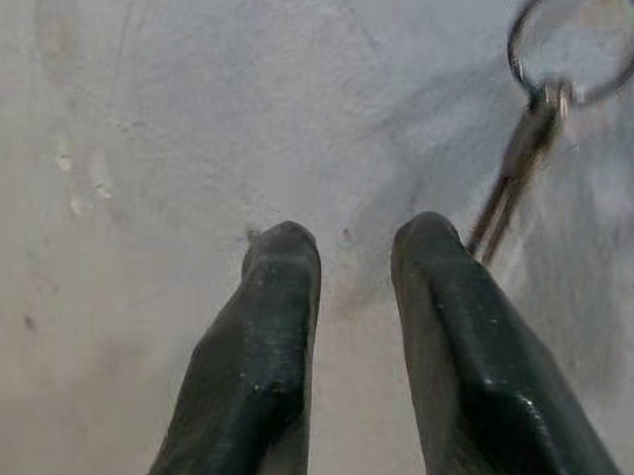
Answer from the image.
Say the depth of point (105,200). Report lengths in m.
Answer: 0.234 m
does point (594,378) exceed 0.2 m in distance from the camera
Answer: no
For the log: distance between point (78,410) and point (277,344)? Report lengths in m.
Answer: 0.282 m
I wonder if point (78,410) is further away from the camera than point (332,15).
Answer: yes
For my depth test, please say which of point (249,172) and point (557,144) is the farther object.
Answer: point (249,172)
Along the viewing direction, how far away is point (277,344)? Report lengths in m.
Answer: 0.063 m
What is the true 3D distance from point (249,172) to point (594,378)? Report lengths in m.
Answer: 0.130 m
